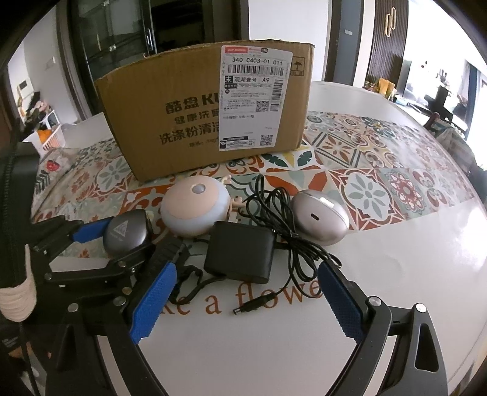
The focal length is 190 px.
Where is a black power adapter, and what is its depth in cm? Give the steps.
Position in the image: (240, 253)
Edges: (208, 246), (272, 257)
Size in pixels = √((272 − 208)² + (257 − 246)²) = 65 px
Physical size ≈ 5.2 cm
Distance = focal length × physical size ÷ size in pixels = 190 × 5.2 ÷ 65 = 15.2 cm
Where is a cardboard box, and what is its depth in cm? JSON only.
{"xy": [195, 122], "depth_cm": 18.3}
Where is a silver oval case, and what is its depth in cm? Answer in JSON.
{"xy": [320, 218], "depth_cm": 15.8}
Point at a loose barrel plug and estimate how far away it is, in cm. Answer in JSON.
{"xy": [247, 305], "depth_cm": 13.8}
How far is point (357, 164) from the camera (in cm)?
24.7
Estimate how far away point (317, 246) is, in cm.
13.6
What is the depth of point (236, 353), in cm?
11.8
